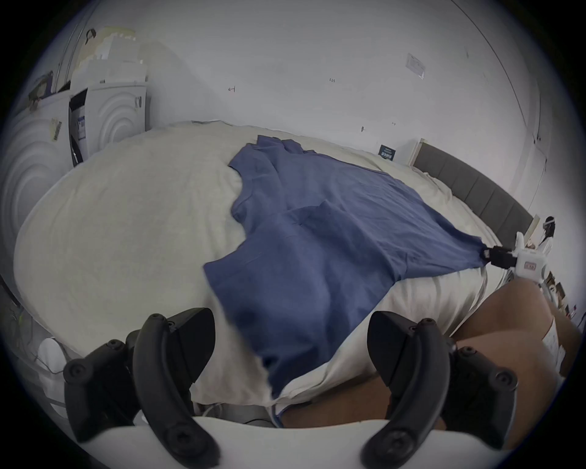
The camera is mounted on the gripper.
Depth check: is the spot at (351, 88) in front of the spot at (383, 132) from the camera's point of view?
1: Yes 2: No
1
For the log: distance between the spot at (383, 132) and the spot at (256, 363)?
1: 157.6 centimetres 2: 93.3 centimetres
1
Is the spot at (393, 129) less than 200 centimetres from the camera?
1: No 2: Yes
2
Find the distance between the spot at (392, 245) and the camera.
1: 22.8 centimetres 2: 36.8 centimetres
1
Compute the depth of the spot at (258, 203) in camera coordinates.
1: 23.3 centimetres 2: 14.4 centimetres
1
